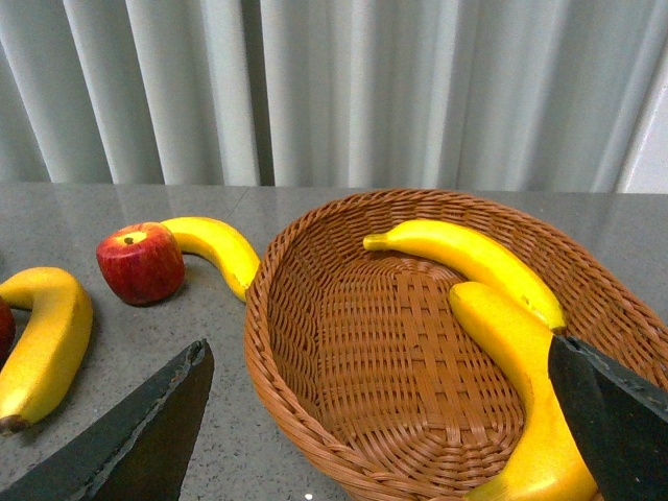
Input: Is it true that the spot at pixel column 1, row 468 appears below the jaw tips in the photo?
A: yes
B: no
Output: A
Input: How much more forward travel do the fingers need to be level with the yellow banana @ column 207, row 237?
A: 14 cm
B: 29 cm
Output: B
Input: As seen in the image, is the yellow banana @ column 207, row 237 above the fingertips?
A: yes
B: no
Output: A
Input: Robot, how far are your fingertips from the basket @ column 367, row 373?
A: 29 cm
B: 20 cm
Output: B
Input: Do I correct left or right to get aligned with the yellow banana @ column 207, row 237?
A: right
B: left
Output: B
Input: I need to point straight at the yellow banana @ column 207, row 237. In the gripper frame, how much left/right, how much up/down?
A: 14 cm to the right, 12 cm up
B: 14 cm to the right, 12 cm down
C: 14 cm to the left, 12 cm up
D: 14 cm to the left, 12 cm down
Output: D
